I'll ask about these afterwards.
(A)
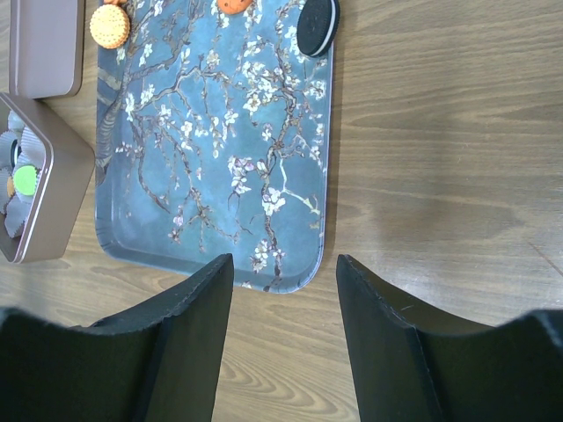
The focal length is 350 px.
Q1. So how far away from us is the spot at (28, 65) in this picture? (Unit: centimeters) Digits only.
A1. 53

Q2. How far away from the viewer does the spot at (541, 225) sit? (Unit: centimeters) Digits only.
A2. 22

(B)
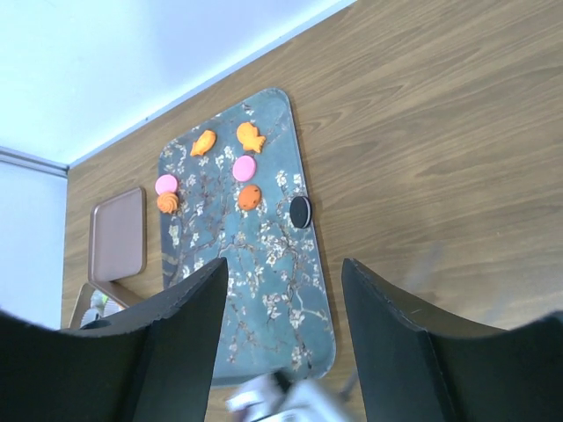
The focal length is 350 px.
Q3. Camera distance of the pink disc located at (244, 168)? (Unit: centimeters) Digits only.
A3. 57

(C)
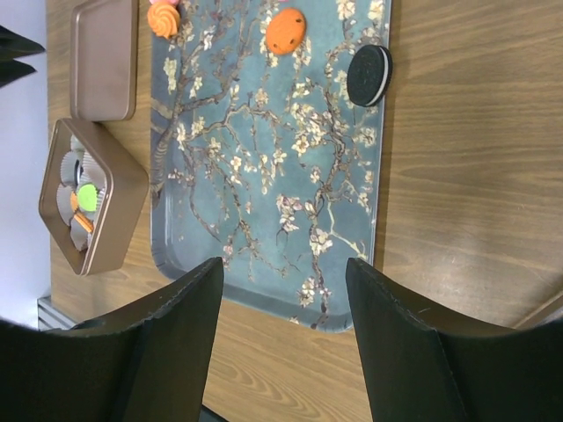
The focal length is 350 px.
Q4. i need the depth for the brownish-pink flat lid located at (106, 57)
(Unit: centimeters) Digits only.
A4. 53

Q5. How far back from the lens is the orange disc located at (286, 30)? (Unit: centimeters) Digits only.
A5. 32

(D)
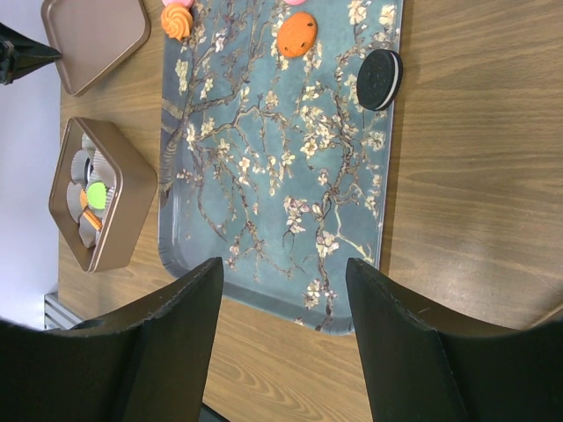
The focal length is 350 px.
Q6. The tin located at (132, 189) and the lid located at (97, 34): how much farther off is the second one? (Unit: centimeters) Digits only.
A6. 8

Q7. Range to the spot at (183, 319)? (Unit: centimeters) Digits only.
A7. 9

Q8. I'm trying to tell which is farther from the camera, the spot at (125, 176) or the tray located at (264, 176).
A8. spot at (125, 176)

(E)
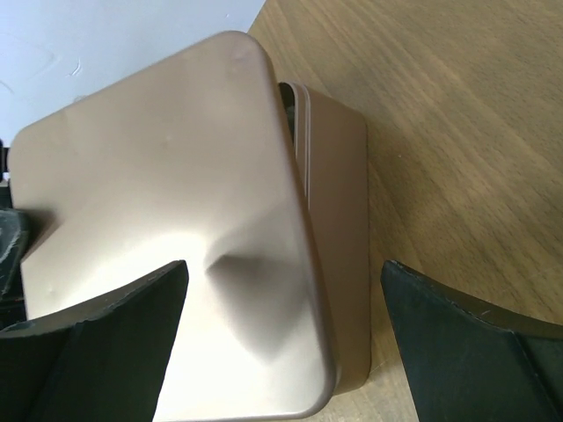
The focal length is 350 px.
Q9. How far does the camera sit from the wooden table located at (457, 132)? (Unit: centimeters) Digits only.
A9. 17

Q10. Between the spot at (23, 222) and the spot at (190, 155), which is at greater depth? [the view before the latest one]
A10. spot at (23, 222)

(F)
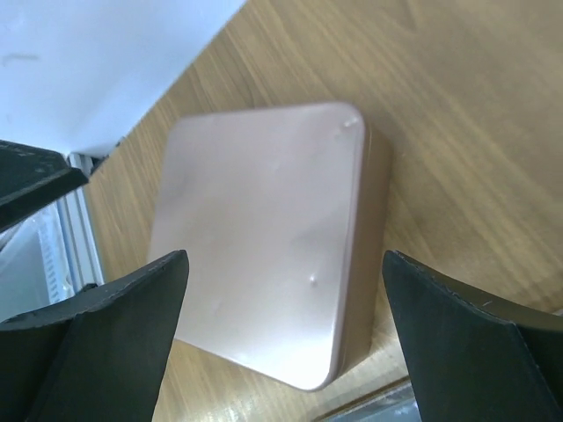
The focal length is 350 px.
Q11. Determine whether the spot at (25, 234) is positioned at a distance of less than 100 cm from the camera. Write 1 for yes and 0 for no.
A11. 1

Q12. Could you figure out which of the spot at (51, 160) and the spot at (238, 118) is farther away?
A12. spot at (238, 118)

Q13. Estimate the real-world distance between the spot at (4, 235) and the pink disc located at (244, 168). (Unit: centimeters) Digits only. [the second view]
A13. 64

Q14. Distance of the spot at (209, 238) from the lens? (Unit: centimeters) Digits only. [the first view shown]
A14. 35

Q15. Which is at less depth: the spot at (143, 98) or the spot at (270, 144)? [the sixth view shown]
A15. spot at (270, 144)

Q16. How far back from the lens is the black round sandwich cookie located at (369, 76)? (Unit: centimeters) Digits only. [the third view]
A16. 26

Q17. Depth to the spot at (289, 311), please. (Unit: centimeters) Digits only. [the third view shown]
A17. 34

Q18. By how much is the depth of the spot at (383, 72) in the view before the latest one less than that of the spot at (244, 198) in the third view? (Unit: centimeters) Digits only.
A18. 16

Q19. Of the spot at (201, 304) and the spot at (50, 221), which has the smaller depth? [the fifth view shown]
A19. spot at (201, 304)

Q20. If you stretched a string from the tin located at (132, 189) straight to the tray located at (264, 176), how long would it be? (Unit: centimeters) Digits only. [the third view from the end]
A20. 21

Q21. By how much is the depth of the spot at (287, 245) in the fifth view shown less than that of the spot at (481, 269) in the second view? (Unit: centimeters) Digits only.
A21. 24

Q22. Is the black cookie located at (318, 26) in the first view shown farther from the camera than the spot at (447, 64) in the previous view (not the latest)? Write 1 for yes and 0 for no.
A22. 1

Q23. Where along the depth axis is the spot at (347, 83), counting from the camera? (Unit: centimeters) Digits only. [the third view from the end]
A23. 30

